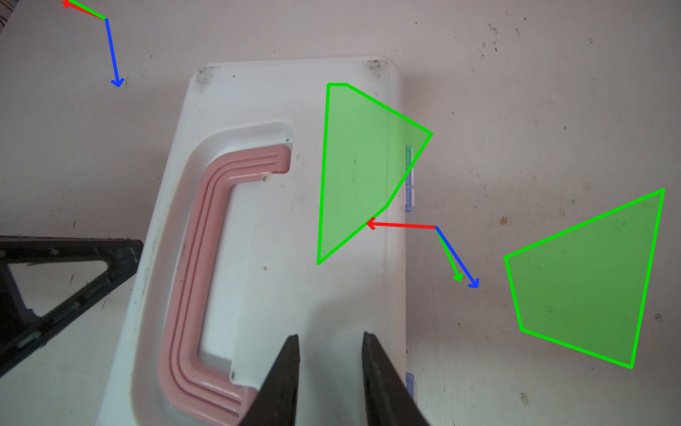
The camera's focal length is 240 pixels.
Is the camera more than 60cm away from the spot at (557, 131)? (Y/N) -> N
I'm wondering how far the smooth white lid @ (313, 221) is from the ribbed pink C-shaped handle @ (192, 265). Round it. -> approximately 7cm
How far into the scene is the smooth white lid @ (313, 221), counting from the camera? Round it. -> approximately 12cm
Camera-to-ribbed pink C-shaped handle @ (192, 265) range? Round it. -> approximately 12cm
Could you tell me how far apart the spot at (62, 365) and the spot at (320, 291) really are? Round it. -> approximately 33cm
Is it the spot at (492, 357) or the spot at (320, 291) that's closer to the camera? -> the spot at (320, 291)
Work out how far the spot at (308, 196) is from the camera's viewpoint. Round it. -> approximately 12cm
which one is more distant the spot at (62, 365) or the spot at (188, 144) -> the spot at (62, 365)
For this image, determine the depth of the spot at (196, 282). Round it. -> approximately 12cm
